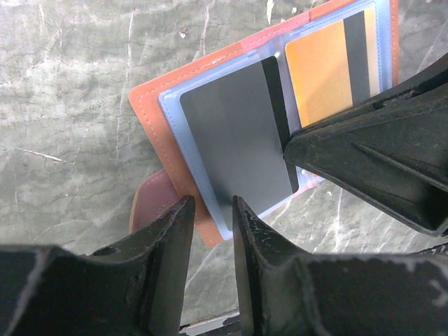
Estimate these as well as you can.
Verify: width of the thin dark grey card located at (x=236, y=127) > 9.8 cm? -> No.
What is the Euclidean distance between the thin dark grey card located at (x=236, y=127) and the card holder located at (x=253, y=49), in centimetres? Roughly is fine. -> 4
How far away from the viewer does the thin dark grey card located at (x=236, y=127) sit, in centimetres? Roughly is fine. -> 14
